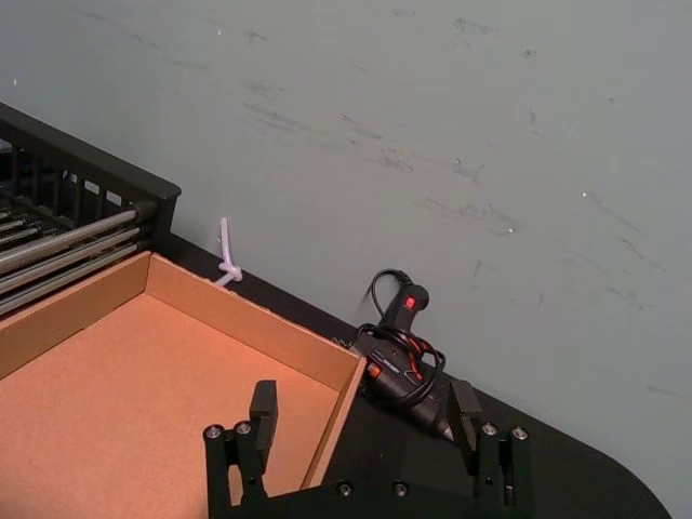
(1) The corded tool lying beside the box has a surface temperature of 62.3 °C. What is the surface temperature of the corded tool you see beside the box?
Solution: Its surface temperature is 62.3 °C.
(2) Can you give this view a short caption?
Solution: Open box and corded tool by a wall
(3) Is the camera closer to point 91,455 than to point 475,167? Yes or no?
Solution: Yes
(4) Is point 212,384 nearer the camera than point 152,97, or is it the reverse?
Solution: Point 212,384
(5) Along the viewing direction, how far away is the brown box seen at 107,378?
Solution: 276 mm
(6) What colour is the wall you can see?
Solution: The wall is grey.
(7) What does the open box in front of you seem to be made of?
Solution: Cardboard
